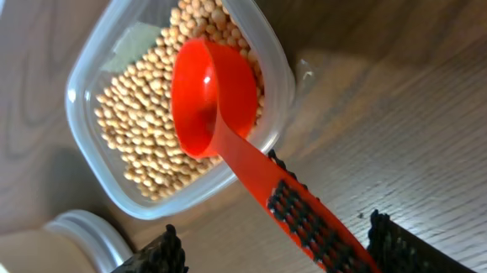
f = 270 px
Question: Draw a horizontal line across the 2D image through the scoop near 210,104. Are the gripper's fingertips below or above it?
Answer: below

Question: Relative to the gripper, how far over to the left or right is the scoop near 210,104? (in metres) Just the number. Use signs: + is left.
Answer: +0.034

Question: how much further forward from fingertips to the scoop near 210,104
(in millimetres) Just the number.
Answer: 87

